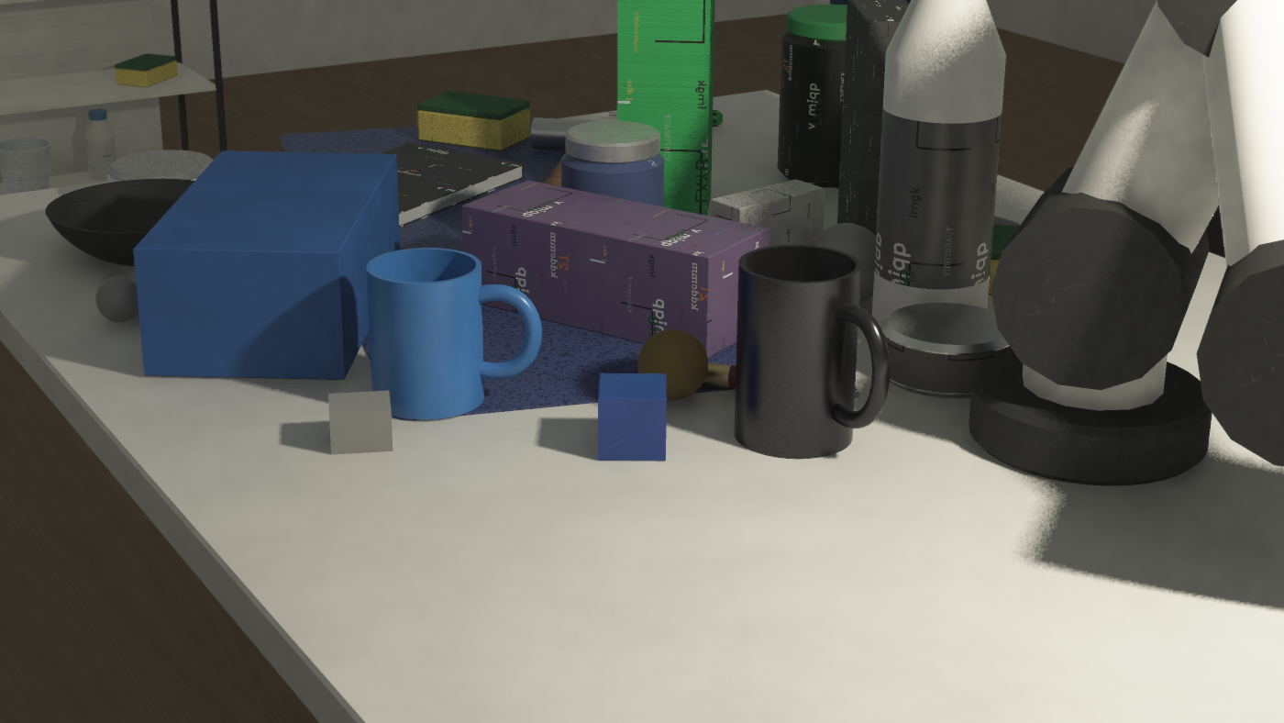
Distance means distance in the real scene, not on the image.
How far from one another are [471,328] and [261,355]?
0.15 m

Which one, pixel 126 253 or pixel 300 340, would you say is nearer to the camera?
pixel 300 340

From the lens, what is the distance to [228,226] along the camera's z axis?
1257 millimetres

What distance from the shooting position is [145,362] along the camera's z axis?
4.071 feet

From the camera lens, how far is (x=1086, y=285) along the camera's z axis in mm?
1077

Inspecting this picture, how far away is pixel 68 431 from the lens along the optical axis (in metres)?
2.86

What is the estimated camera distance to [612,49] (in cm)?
525.3

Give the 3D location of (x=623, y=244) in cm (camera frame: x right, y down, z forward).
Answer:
(-1.2, -7.5, 128.8)

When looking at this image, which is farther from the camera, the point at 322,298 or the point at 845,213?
the point at 845,213

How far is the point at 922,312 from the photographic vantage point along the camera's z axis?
1.27 m

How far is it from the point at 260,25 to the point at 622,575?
4135mm

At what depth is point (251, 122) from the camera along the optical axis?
14.795 feet

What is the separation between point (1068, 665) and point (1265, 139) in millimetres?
273

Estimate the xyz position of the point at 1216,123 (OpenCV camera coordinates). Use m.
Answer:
(0.288, -0.119, 1.002)

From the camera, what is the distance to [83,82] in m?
3.35

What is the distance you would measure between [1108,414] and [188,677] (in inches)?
54.57

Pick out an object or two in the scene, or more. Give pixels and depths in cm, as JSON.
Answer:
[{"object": "block", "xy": [360, 422], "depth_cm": 113.4}, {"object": "ball", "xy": [675, 361], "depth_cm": 118.9}]
